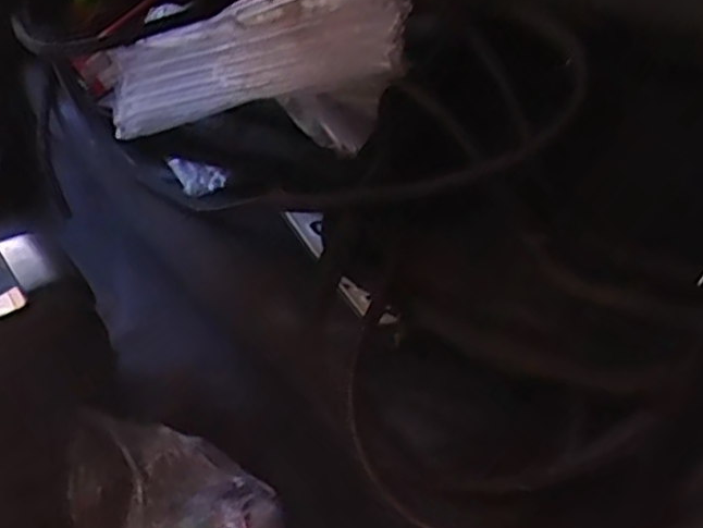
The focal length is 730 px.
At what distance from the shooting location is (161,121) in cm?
106.6

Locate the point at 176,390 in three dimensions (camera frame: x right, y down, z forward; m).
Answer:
(-0.254, 0.184, 1.071)

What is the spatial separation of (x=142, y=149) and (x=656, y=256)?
0.752 m

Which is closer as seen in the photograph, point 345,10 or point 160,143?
point 345,10

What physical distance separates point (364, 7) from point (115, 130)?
46.2 cm

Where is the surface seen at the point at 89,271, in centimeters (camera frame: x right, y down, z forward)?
(-45.3, 1.3, 127.3)

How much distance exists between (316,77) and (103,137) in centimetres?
39.5

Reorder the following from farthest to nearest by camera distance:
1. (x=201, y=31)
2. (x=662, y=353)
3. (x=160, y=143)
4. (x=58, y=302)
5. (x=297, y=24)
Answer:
(x=160, y=143)
(x=201, y=31)
(x=297, y=24)
(x=58, y=302)
(x=662, y=353)

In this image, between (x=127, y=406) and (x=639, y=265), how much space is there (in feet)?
2.038

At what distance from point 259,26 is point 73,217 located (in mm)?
519

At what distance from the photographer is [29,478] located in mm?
844

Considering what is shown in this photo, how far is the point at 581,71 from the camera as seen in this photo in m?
0.794

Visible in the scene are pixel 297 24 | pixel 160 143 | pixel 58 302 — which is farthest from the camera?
pixel 160 143

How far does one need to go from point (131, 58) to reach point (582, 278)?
717mm

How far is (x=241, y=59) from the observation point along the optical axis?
954mm

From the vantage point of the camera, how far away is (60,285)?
0.786 metres

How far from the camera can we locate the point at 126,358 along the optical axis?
108.6cm

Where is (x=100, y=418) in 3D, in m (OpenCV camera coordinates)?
(-0.297, 0.183, 0.873)

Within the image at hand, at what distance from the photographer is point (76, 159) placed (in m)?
1.214

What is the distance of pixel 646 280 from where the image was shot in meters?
0.707

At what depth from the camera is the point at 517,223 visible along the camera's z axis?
78.0cm

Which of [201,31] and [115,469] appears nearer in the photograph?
[115,469]

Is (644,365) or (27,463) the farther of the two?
(27,463)
